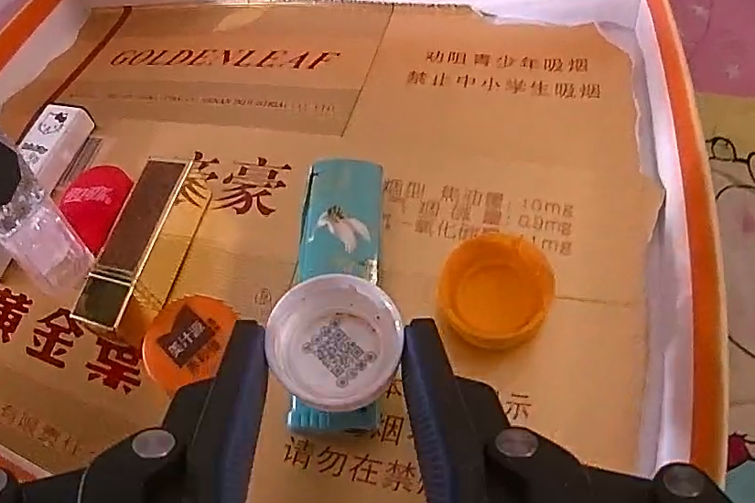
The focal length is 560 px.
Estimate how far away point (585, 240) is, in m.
0.153
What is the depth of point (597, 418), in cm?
12.3
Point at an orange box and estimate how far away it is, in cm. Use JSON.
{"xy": [674, 138], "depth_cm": 15.3}
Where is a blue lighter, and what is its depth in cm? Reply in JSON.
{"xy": [339, 234], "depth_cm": 15.4}
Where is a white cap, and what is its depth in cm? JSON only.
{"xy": [335, 346], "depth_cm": 11.8}
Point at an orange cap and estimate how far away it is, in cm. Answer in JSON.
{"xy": [495, 291], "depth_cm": 14.4}
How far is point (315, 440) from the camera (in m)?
0.133
